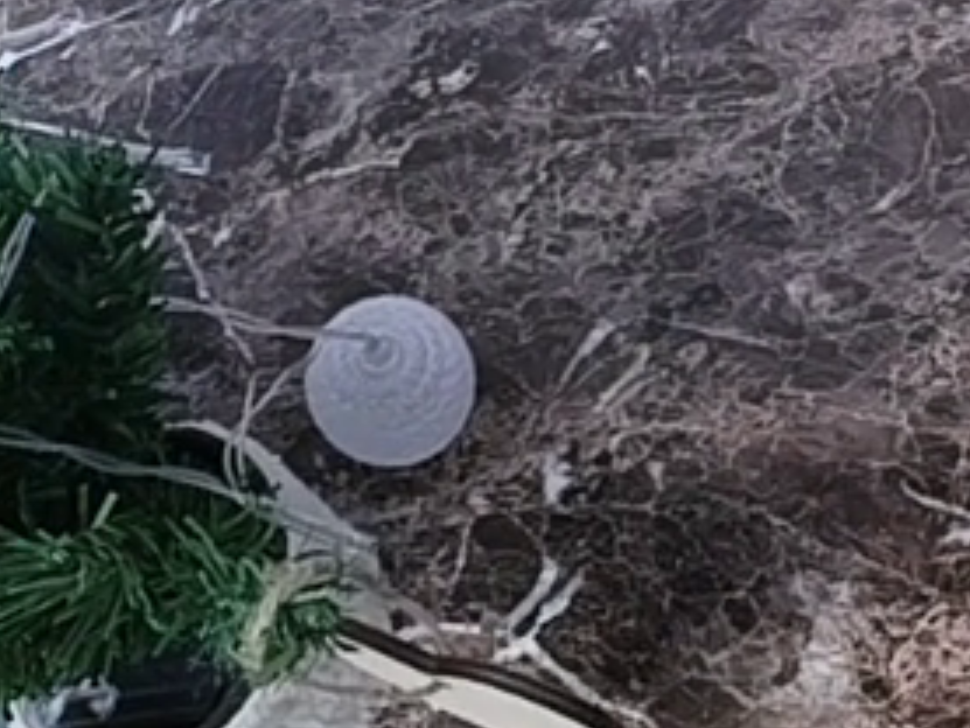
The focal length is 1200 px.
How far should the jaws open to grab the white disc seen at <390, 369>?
approx. 4.9 centimeters
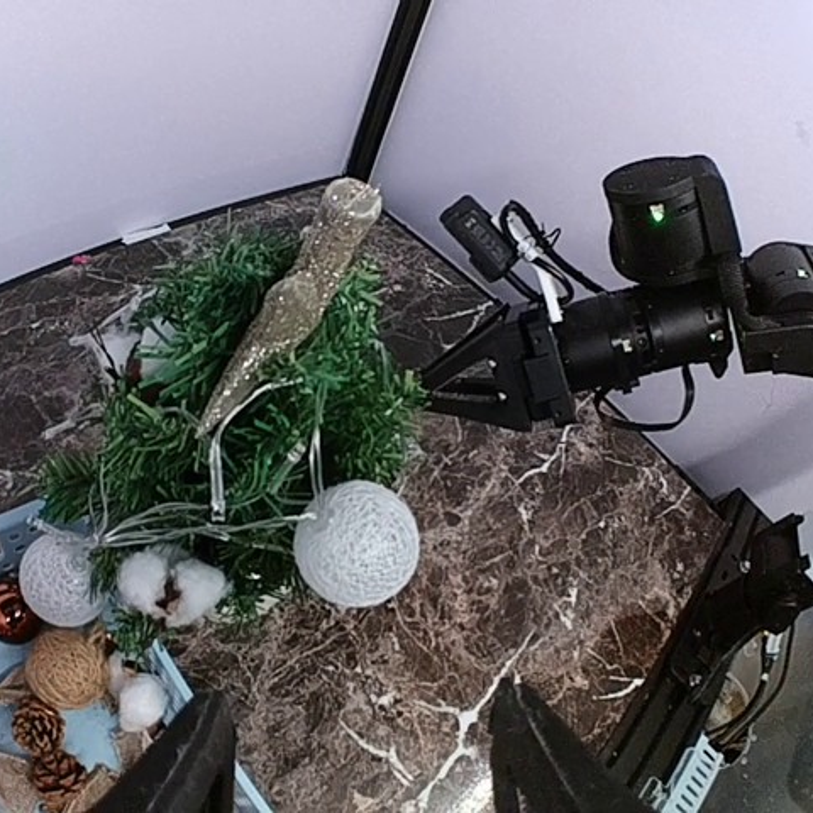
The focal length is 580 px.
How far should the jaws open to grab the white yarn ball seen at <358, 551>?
approx. 4.7 centimeters
